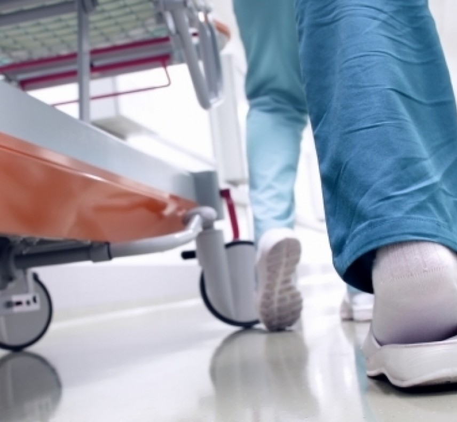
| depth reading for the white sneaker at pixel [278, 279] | 235 centimetres |
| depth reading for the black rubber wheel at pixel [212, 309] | 276 centimetres |
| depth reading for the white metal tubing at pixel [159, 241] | 227 centimetres |
